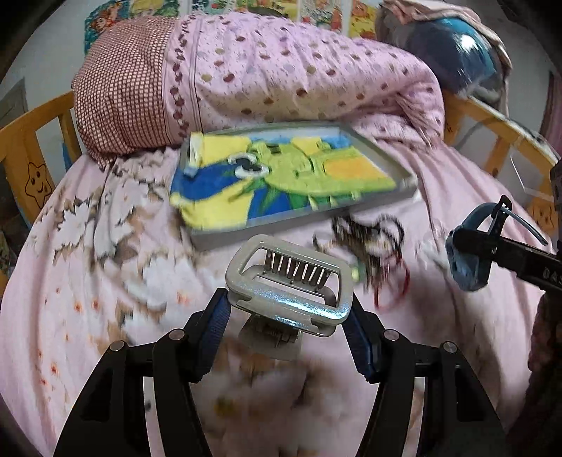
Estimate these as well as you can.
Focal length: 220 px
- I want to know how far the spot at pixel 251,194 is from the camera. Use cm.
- Maybe 28.9 centimeters.
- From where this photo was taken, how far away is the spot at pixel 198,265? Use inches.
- Roughly 8.0 inches.
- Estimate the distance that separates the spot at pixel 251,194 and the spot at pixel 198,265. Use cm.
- That's roughly 13.0 centimeters.
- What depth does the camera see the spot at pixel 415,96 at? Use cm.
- Depth: 37.8 centimeters.
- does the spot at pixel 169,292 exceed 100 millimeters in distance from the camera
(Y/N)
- Y
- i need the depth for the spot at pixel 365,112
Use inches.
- Depth: 17.9 inches.
